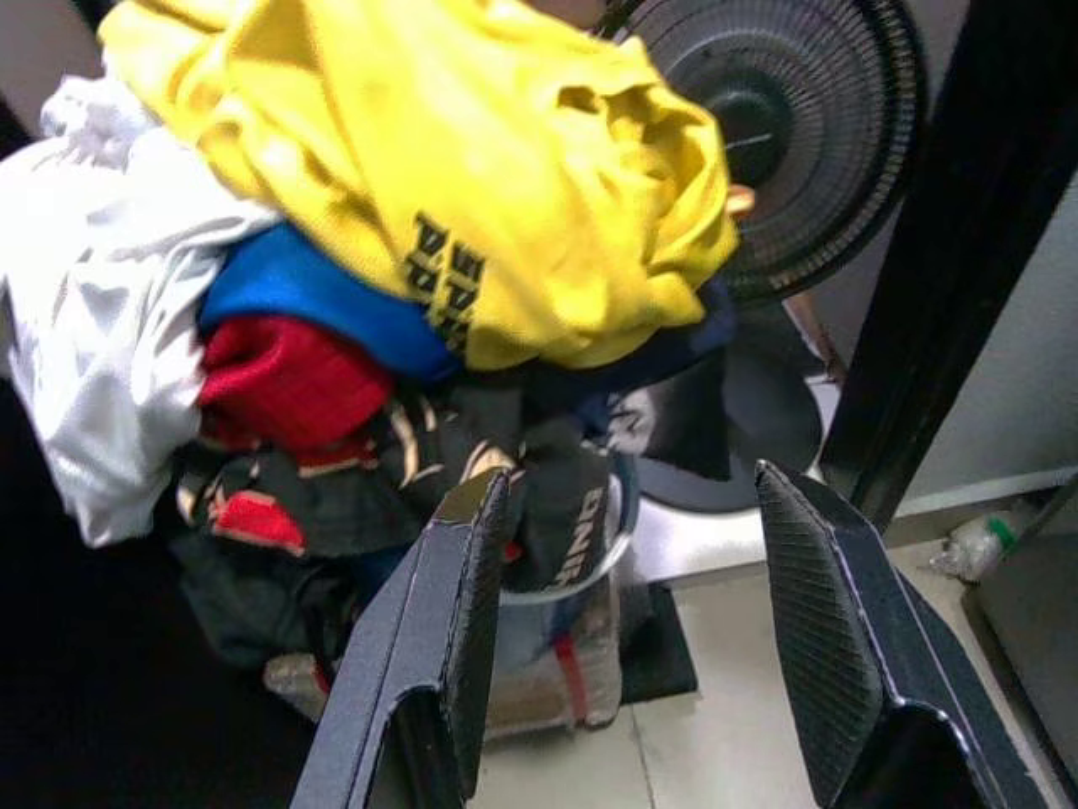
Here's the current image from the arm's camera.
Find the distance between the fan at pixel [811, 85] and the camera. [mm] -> About 624 mm.
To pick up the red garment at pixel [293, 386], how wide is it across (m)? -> About 0.075 m.
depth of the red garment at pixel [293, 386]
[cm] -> About 27.3 cm.
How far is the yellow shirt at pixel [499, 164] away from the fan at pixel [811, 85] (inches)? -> About 18.7 in.
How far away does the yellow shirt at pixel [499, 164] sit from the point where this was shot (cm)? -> About 28.1 cm.
